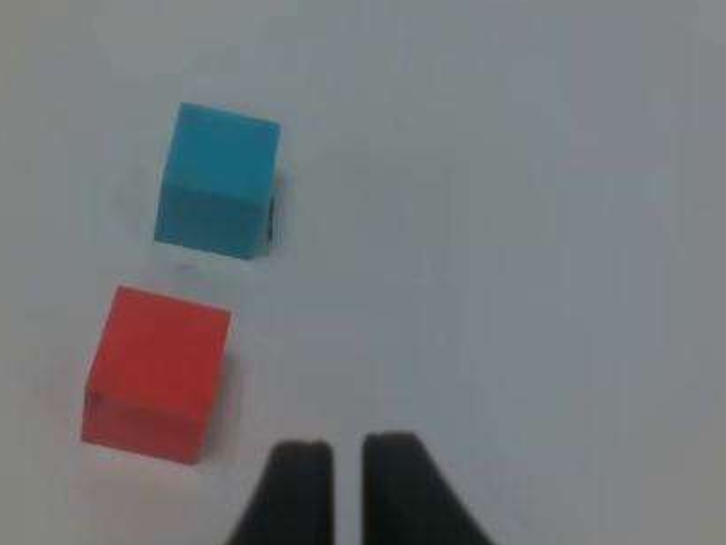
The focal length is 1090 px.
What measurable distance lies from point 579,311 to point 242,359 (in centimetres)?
14.6

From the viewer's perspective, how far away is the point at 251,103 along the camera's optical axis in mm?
489

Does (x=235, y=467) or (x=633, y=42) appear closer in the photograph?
(x=235, y=467)

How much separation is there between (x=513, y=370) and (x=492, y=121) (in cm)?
13.5

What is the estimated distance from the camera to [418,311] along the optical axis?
0.44 m

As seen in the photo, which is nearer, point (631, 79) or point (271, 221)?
point (271, 221)

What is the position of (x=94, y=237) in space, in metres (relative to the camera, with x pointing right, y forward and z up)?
(-0.107, 0.428, 0.014)

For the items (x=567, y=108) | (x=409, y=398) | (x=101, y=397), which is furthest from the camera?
(x=567, y=108)

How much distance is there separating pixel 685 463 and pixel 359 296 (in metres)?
0.14

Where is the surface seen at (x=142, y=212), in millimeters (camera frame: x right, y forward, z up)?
(-90, 441, 24)

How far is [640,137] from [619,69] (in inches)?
1.83

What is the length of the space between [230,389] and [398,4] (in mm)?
241

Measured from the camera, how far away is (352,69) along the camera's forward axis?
1.692ft

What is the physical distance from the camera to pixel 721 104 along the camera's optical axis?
0.56 m

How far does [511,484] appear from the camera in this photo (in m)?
0.41

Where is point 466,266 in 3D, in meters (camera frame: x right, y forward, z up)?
(0.044, 0.463, 0.003)

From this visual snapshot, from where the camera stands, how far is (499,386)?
43.2cm

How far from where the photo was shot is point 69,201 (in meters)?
0.44

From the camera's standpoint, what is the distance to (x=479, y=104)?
1.711 feet

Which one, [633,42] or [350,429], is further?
[633,42]

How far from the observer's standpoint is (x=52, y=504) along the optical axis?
365mm

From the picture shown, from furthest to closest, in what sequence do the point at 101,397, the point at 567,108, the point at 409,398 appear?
the point at 567,108
the point at 409,398
the point at 101,397

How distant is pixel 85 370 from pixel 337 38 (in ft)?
0.71
